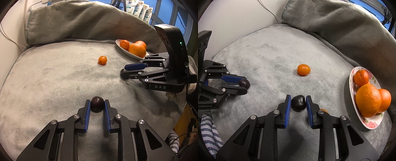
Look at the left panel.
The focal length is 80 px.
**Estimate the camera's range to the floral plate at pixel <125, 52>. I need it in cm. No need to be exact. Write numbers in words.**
twenty-six centimetres

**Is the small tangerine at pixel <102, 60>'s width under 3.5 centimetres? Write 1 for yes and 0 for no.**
1

